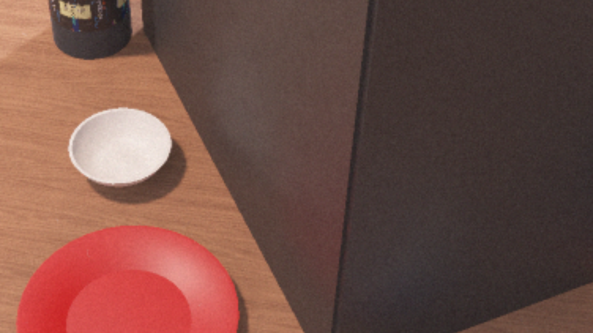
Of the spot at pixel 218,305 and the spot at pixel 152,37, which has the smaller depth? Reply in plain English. Of the spot at pixel 218,305 and the spot at pixel 152,37, the lower depth value goes to the spot at pixel 218,305.
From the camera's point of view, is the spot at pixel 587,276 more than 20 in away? yep
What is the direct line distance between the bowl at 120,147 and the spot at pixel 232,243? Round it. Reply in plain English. The estimated distance from the spot at pixel 232,243 to the bowl at 120,147 is 6 in.
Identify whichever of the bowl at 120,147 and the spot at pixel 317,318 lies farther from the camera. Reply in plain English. When the bowl at 120,147 and the spot at pixel 317,318 are compared by camera distance, the farther is the bowl at 120,147.
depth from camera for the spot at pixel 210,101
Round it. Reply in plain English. Seen from the camera, the spot at pixel 210,101 lies at a depth of 43 in.
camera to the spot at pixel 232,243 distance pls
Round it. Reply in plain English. The distance between the camera and the spot at pixel 232,243 comes out to 42 in.
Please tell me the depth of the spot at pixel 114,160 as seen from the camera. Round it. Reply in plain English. The spot at pixel 114,160 has a depth from the camera of 44 in.
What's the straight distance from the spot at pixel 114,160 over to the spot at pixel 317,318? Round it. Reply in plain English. Between the spot at pixel 114,160 and the spot at pixel 317,318, the distance is 11 in.
